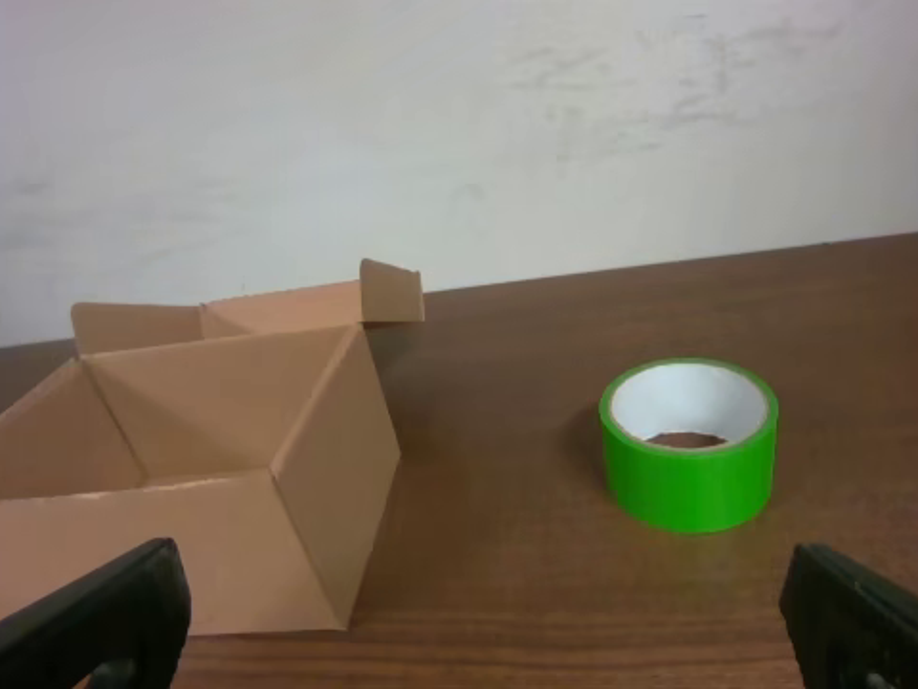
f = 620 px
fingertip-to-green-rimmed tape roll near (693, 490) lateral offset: right by 0.10 m
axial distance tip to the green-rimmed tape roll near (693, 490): 0.17 m
